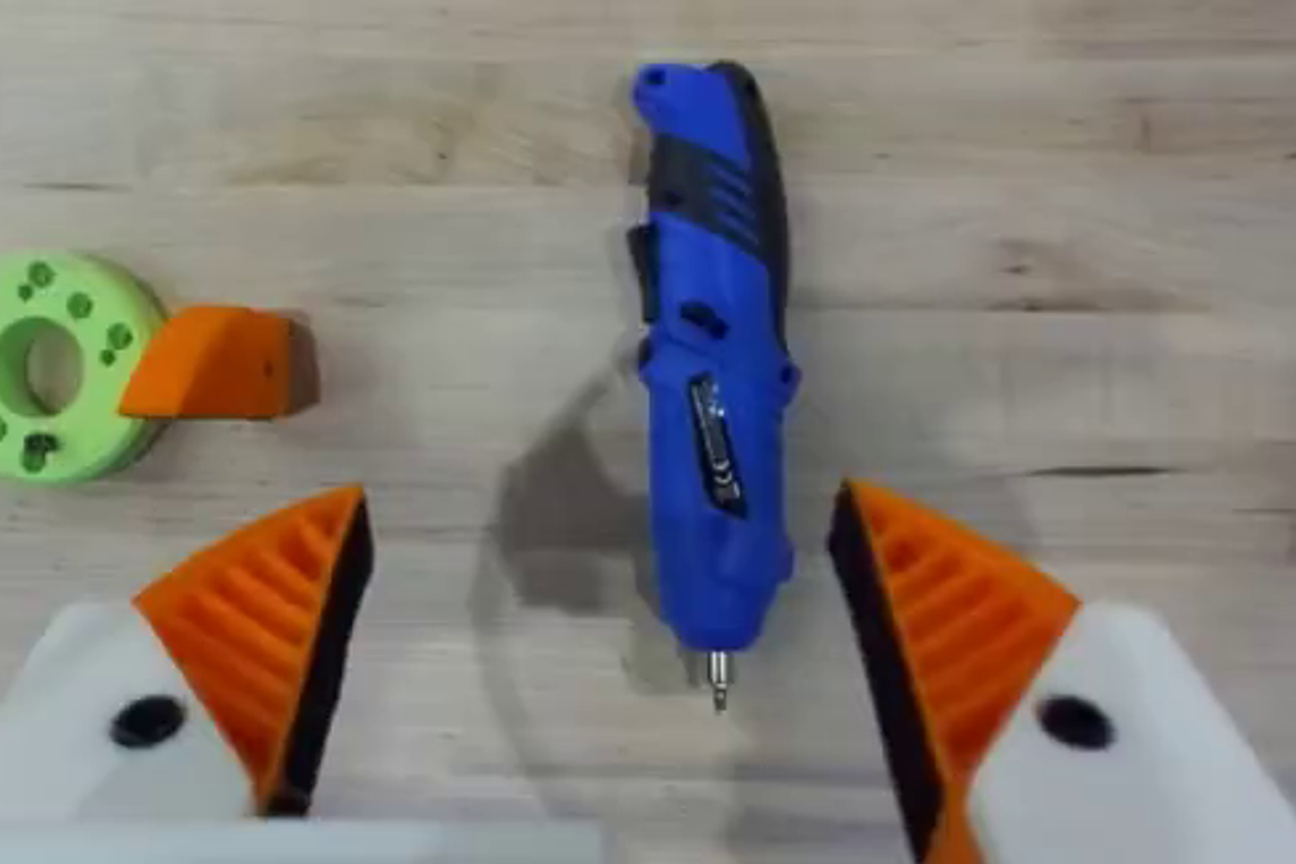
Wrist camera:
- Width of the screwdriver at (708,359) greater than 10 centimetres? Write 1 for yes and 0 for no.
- 0
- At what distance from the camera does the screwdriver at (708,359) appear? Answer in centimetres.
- about 32.3 centimetres
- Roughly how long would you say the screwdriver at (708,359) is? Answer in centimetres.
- about 20.0 centimetres
